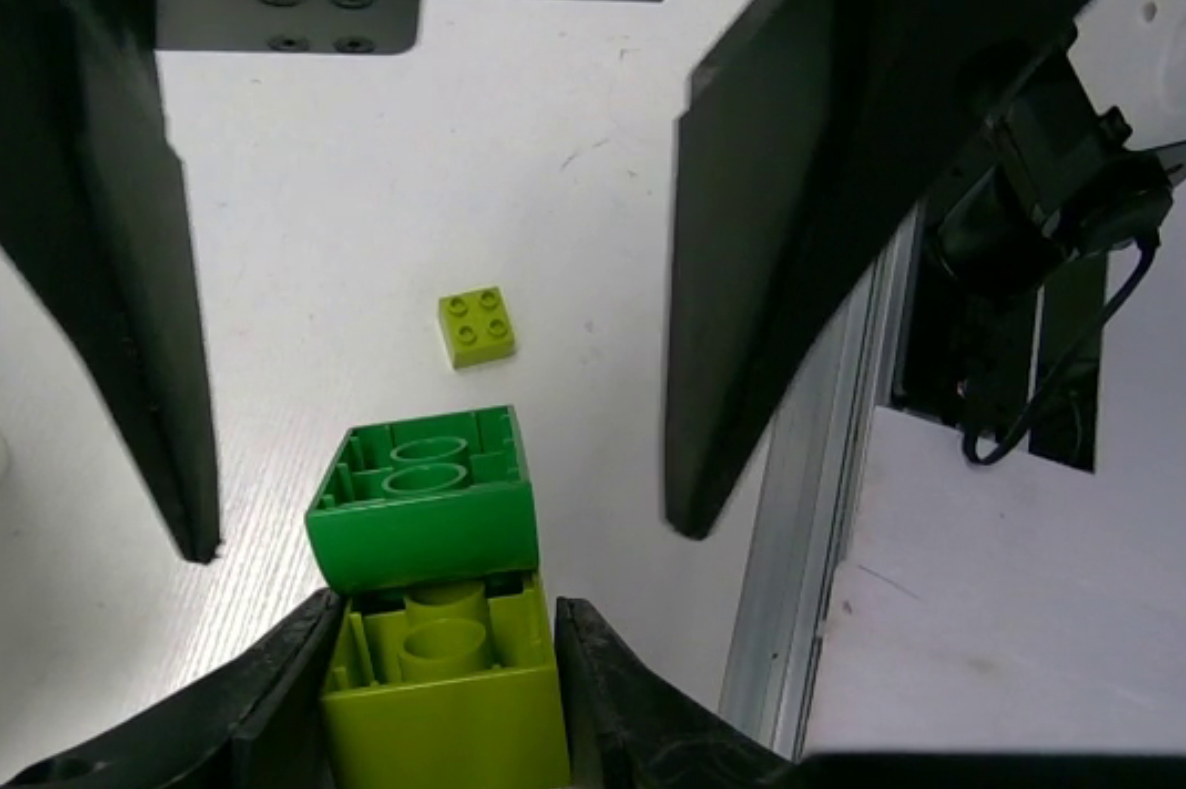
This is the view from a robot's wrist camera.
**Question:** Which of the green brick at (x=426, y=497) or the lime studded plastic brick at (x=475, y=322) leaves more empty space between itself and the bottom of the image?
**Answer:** the lime studded plastic brick

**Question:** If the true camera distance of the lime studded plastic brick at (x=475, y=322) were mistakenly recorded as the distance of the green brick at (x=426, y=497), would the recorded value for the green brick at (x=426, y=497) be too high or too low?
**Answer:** too high

